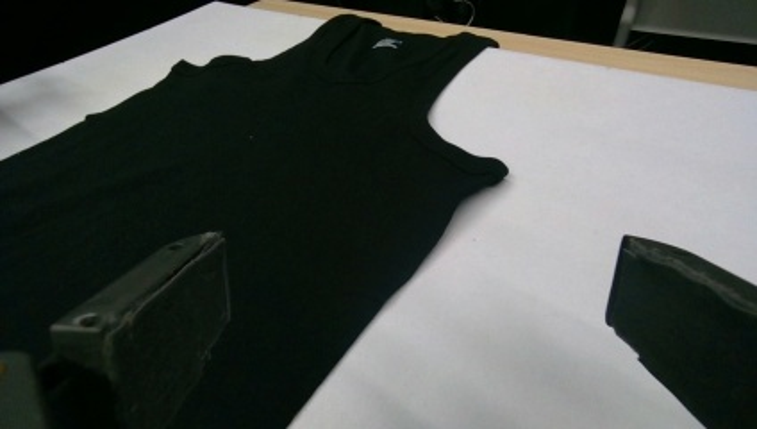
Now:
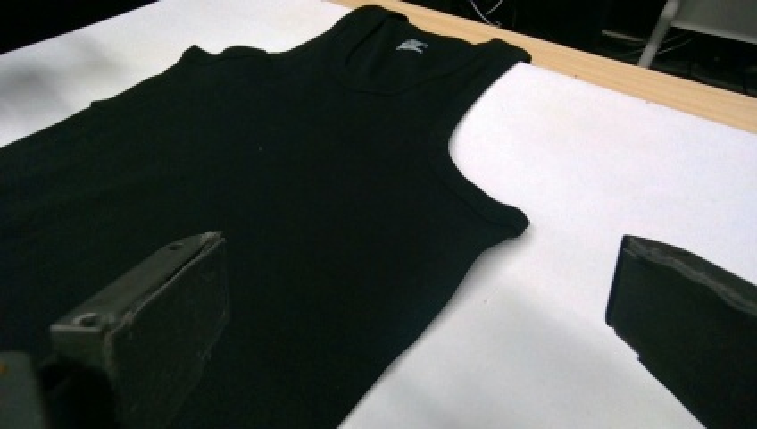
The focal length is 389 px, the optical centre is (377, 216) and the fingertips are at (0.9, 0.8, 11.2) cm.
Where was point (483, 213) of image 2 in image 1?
[465, 167]
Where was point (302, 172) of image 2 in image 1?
[292, 151]
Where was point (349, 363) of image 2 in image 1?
[350, 300]
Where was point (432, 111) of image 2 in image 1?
[410, 91]
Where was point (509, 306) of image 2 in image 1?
[496, 240]
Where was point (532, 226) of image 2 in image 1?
[511, 174]
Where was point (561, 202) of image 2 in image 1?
[537, 152]
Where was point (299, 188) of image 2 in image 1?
[290, 165]
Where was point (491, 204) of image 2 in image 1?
[472, 159]
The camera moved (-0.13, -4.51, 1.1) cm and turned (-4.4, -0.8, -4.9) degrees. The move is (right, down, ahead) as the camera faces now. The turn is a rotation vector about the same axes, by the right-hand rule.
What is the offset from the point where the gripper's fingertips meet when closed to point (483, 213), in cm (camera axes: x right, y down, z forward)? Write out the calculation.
Match in image 1: (465, 167)
Lens distortion: small
Without the rotation = (465, 167) rotated by (4.4, 0.8, 4.9) degrees = (477, 144)
Shift in y = 144 - 213 = -69 px
Pixels from centre = 144 - 216 = -72 px
Depth = (focal length · move down - pixels from centre · move ahead) / shift = (389 · (-4.51) - (-72) · 1.1) / (-69) = (-1754.39 - (-79.2)) / (-69) = -1675.19 / (-69) = 24.3 cm
Right of the camera = (x - centre x) · depth / focal length = (483 - 377) · 24.3 / 389 = 6.6 cm
Down from the camera = (y - centre y) · depth / focal length = (213 - 216) · 24.3 / 389 = -0.2 cm
From the fingertips = (right, down, depth) - fingertips = (6.6, -0.2, 24.3) - (0.9, 0.8, 11.2) = (5.7, -1.0, 13.1) cm
If I closed now, would that point be between the fingertips? no
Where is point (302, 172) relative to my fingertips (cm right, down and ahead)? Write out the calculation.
Match in image 1: (292, 151)
Lens distortion: small
Without the rotation = (292, 151) rotated by (4.4, 0.8, 4.9) degrees = (304, 113)
Shift in y = 113 - 172 = -59 px
Pixels from centre = 113 - 216 = -103 px
Depth = (focal length · move down - pixels from centre · move ahead) / shift = (389 · (-4.51) - (-103) · 1.1) / (-59) = (-1754.39 - (-113.3)) / (-59) = -1641.09 / (-59) = 27.8 cm
Right of the camera = (x - centre x) · depth / focal length = (302 - 377) · 27.8 / 389 = -5.4 cm
Down from the camera = (y - centre y) · depth / focal length = (172 - 216) · 27.8 / 389 = -3.1 cm
From the fingertips = (right, down, depth) - fingertips = (-5.4, -3.1, 27.8) - (0.9, 0.8, 11.2) = (-6.3, -3.9, 16.6) cm
If I closed now, would that point be between the fingertips? no
